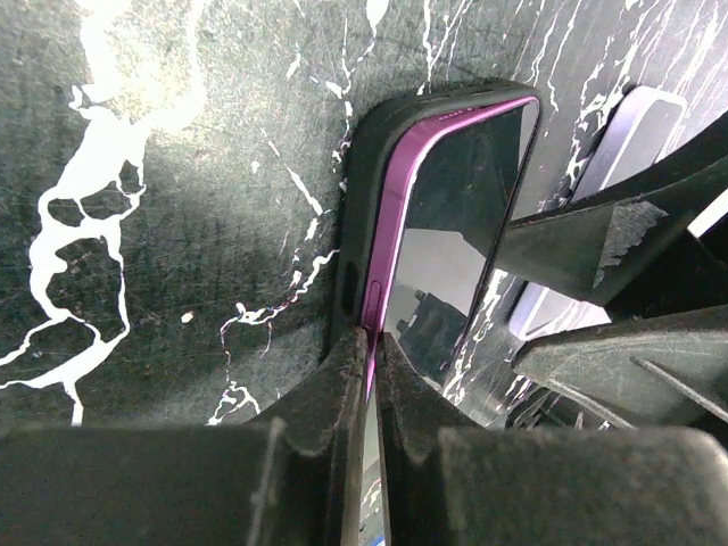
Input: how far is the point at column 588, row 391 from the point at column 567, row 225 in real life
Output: They're about 67 millimeters apart.
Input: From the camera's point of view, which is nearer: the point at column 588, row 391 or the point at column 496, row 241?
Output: The point at column 588, row 391, I think.
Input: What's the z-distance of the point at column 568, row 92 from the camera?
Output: Approximately 188 millimeters.
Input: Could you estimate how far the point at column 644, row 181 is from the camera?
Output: Roughly 191 millimeters.
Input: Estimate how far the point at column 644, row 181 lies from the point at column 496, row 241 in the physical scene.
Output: Estimated: 67 millimeters.
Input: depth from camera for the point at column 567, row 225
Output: Its depth is about 192 millimeters.
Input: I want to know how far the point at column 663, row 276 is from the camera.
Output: Estimated at 204 millimeters.
